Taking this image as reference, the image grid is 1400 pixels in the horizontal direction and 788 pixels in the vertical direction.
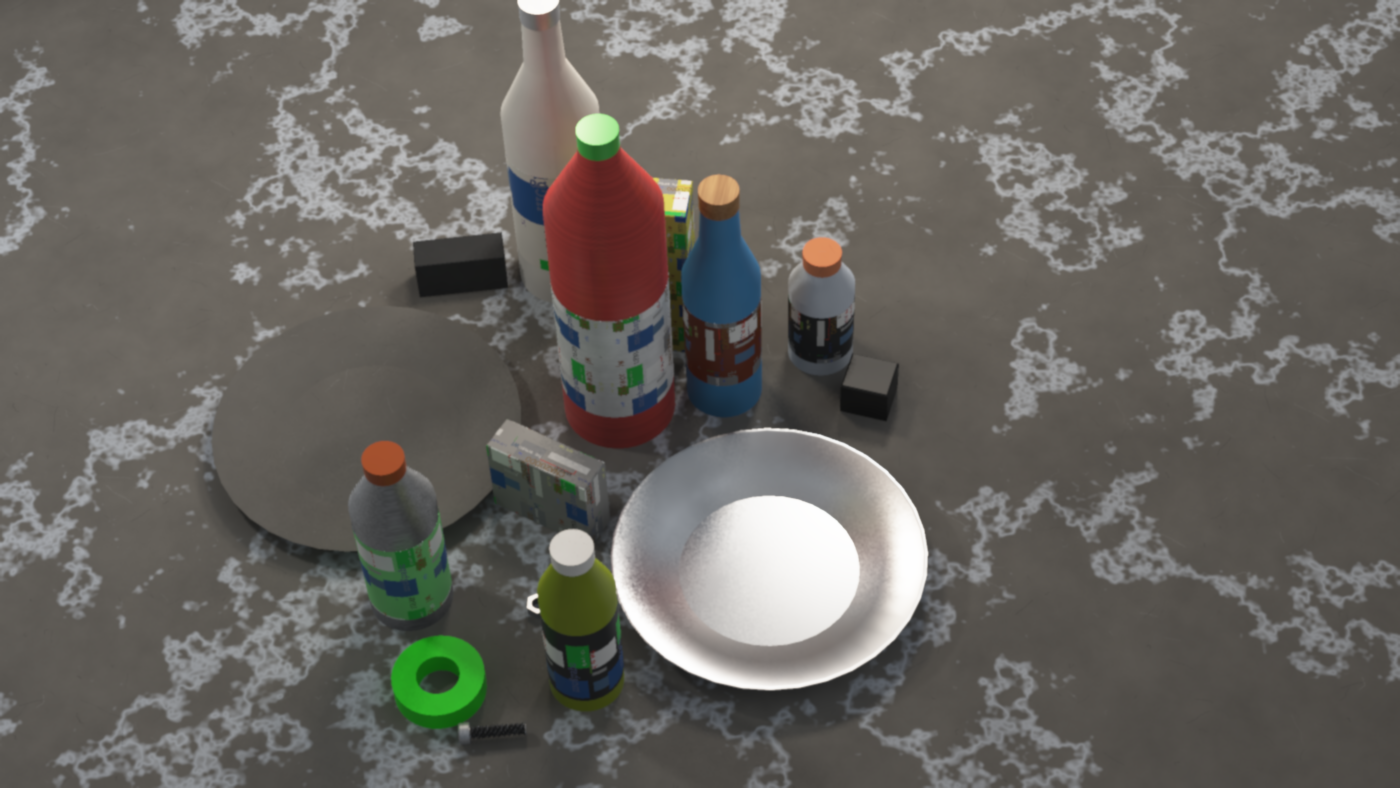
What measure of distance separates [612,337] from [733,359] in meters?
0.114

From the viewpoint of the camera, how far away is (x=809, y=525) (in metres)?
1.906

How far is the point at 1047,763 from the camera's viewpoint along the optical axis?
1778 millimetres

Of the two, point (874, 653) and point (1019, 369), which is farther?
point (1019, 369)

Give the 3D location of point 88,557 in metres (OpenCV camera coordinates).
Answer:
(-0.466, 0.125, 1.910)

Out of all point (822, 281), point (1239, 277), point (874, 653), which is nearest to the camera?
point (874, 653)

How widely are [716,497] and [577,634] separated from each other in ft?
0.750

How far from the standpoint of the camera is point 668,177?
2.140 m

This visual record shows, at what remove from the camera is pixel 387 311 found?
203.3cm

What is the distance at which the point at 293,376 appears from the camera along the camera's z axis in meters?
2.003

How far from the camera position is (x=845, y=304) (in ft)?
6.378

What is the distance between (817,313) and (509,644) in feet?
1.152

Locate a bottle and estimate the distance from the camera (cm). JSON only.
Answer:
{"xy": [610, 291], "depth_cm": 181.3}

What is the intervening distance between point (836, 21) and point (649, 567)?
0.620 metres

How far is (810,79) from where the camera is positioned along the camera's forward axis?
2.209 metres

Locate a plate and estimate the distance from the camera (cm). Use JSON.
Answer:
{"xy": [351, 403], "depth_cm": 199.1}

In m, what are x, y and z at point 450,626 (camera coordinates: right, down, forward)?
(-0.186, 0.173, 1.863)

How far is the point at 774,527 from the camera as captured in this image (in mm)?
1906
